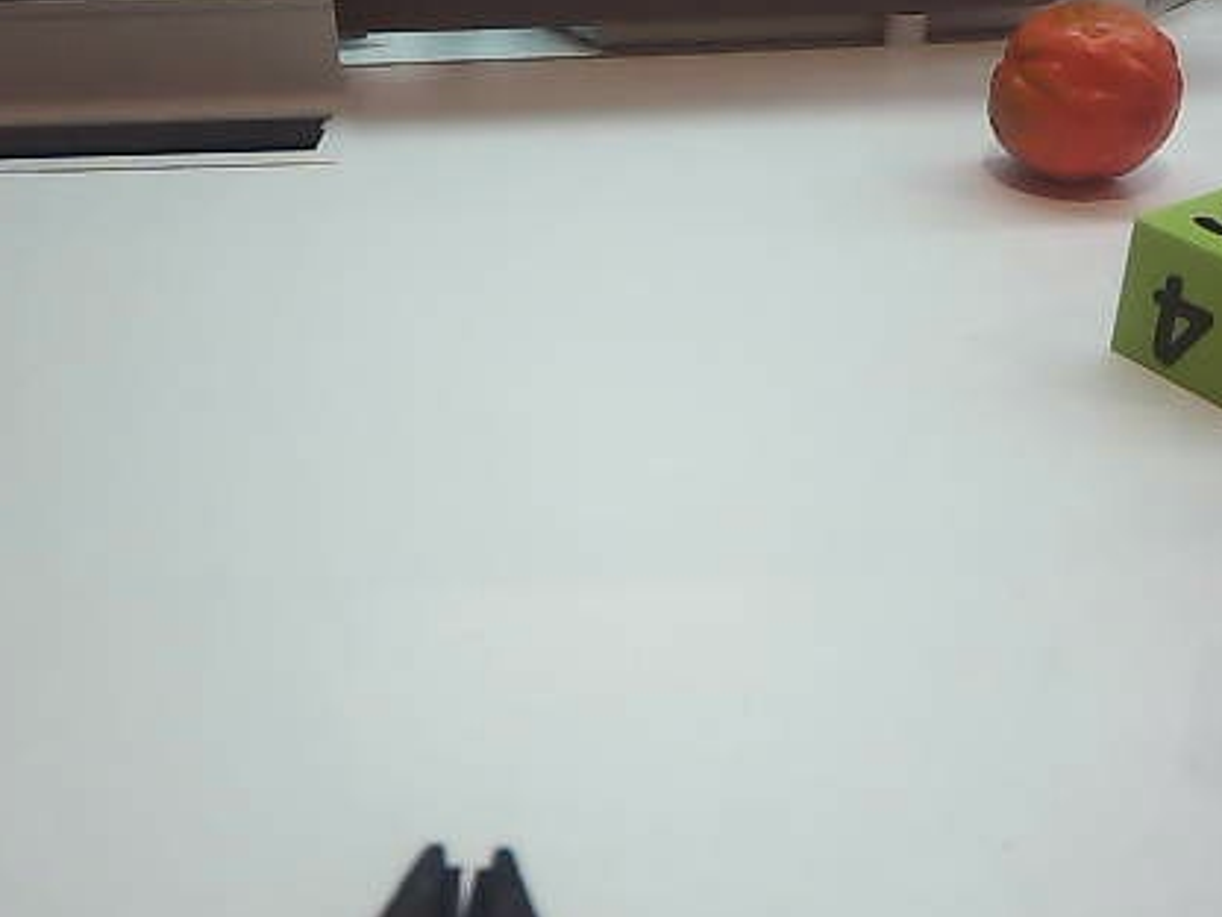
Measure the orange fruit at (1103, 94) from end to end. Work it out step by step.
Real span ≈ 7.5 cm
Edges: (994, 79), (1180, 106)
Span in the image = √((1180 - 994)² + (106 - 79)²) = 188 px
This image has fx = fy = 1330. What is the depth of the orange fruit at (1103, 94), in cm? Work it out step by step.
Depth = focal length × real span / span in the image = 1330 × 7.5 / 188 = 53.1 cm
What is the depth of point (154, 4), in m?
0.710
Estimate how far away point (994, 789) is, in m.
0.299
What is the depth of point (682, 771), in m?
0.306
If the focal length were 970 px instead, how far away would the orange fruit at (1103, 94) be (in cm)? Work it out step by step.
Depth = focal length × real span / span in the image = 970 × 7.5 / 188 = 38.7 cm
